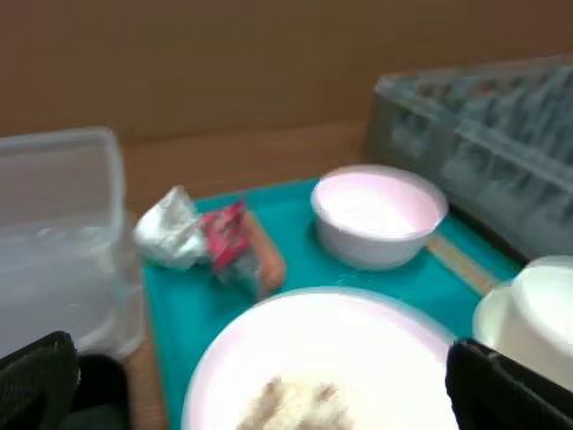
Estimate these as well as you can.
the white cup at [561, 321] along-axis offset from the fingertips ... 12 cm.
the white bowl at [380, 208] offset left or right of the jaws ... Right 12 cm.
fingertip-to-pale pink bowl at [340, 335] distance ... 20 cm.
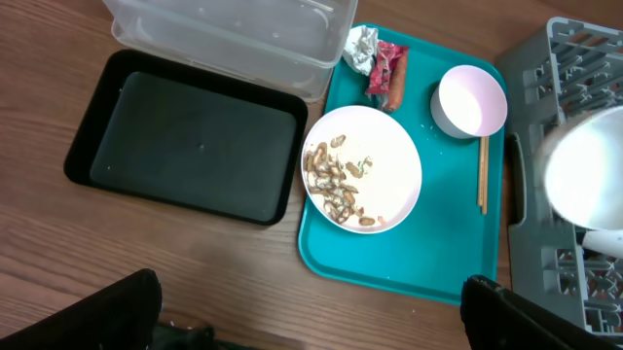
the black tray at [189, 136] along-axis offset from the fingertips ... 35 cm.
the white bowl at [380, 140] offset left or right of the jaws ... Right 10 cm.
